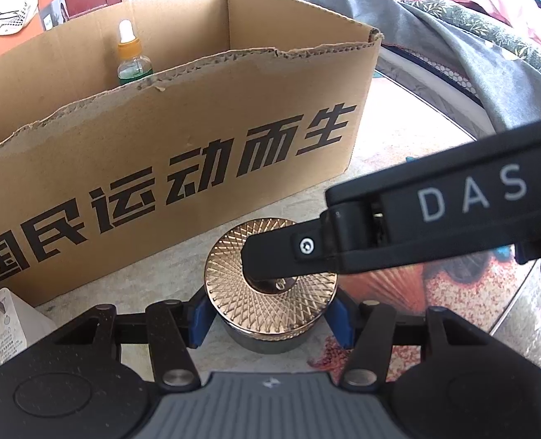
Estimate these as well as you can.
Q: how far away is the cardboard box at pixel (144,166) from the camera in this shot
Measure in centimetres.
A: approx. 13 cm
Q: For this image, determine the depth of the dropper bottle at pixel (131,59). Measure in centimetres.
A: approx. 22 cm
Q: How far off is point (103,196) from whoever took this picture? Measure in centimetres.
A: approx. 13 cm
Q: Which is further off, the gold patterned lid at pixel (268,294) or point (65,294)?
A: point (65,294)
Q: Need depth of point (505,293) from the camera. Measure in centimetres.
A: approx. 17 cm
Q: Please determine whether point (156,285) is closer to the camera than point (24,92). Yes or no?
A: yes
